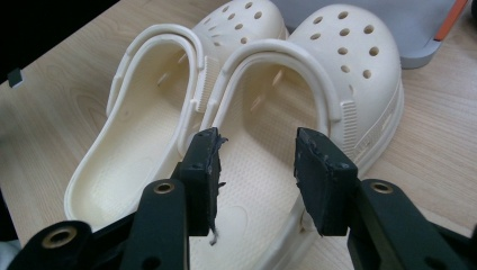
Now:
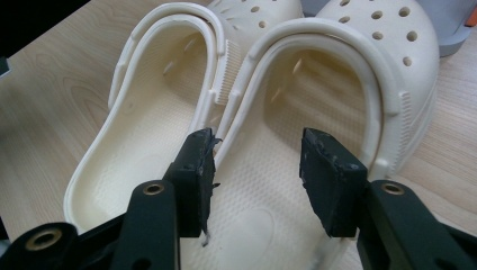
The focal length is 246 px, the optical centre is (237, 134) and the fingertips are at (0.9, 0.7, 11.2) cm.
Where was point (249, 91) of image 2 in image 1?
[224, 100]
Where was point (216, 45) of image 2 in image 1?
[196, 61]
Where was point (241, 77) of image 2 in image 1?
[216, 88]
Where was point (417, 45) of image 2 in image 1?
[378, 59]
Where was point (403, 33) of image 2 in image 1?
[366, 48]
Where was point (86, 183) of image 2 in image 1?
[84, 183]
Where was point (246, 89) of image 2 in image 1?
[222, 99]
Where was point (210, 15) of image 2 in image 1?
[192, 35]
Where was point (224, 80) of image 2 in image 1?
[203, 91]
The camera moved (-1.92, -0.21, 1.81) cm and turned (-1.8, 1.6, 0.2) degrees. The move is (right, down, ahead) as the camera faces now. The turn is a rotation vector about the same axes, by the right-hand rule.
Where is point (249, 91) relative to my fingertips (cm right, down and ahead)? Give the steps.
In image 1: (224, 100)
Lens distortion: small
Without the rotation = (224, 100) rotated by (1.8, -1.6, -0.2) degrees = (217, 92)
Shift in x = 217 - 249 = -32 px
Pixels from centre = 217 - 237 = -20 px
Depth = (focal length · move right - pixels from centre · move ahead) / shift = (246 · (-1.92) - (-20) · 1.81) / (-32) = (-472.32 - (-36.2)) / (-32) = -436.12 / (-32) = 13.6 cm
Right of the camera = (x - centre x) · depth / focal length = (249 - 237) · 13.6 / 246 = 0.7 cm
Down from the camera = (y - centre y) · depth / focal length = (91 - 134) · 13.6 / 246 = -2.4 cm
Offset = (right, down, depth) - fingertips = (0.7, -2.4, 13.6) - (0.9, 0.7, 11.2) = (-0.2, -3.1, 2.4) cm
Is that point where the fingertips would close? no
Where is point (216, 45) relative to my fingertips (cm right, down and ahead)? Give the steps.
In image 1: (196, 61)
Lens distortion: small
Without the rotation = (196, 61) rotated by (1.8, -1.6, -0.2) degrees = (188, 52)
Shift in x = 188 - 216 = -28 px
Pixels from centre = 188 - 237 = -49 px
Depth = (focal length · move right - pixels from centre · move ahead) / shift = (246 · (-1.92) - (-49) · 1.81) / (-28) = (-472.32 - (-88.69)) / (-28) = -383.63 / (-28) = 13.7 cm
Right of the camera = (x - centre x) · depth / focal length = (216 - 237) · 13.7 / 246 = -1.2 cm
Down from the camera = (y - centre y) · depth / focal length = (45 - 134) · 13.7 / 246 = -5.0 cm
Offset = (right, down, depth) - fingertips = (-1.2, -5.0, 13.7) - (0.9, 0.7, 11.2) = (-2.1, -5.7, 2.5) cm
Is that point where the fingertips would close? no
